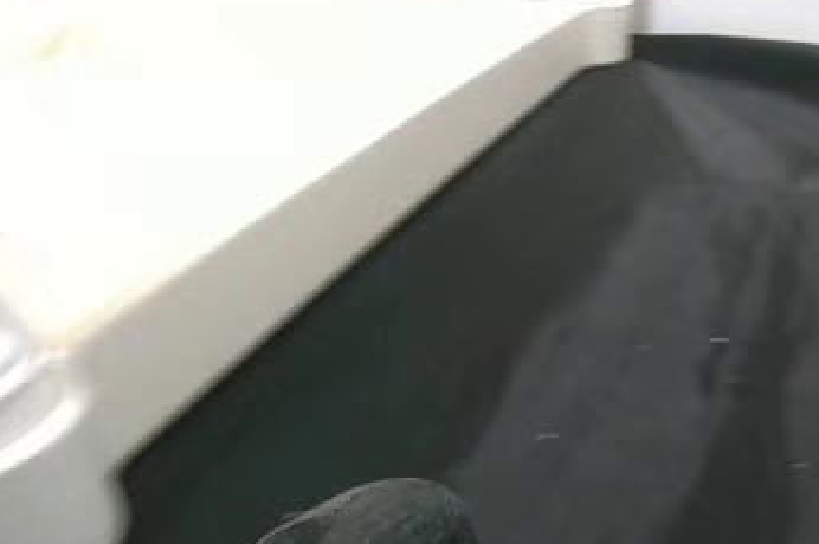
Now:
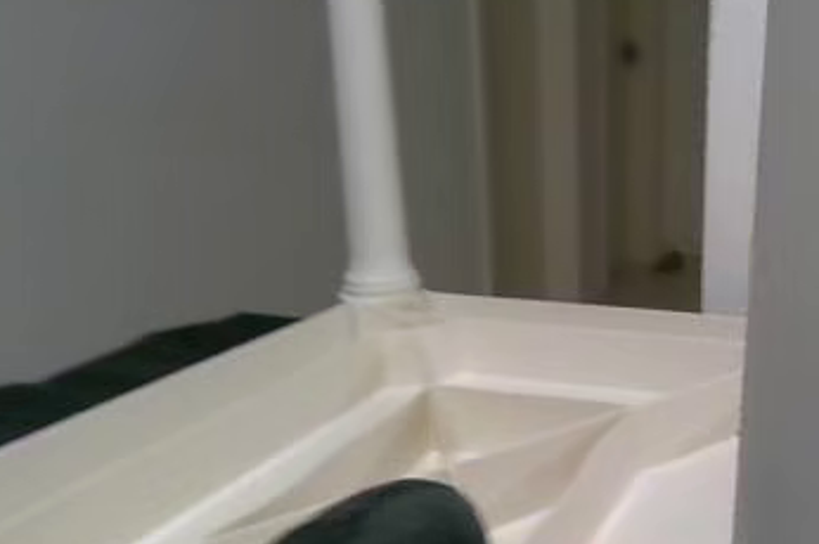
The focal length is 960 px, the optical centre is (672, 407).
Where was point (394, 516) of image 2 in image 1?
on the gripper
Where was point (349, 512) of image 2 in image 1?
on the gripper
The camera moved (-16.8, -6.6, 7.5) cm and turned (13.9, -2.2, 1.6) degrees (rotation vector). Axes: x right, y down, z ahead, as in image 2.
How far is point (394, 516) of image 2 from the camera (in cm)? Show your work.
Same point in image 1: it moves with the camera, so can't triangulate
Depth ~ 8.4 cm
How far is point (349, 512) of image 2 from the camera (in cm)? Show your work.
Same point in image 1: it moves with the camera, so can't triangulate
Depth ~ 8.4 cm
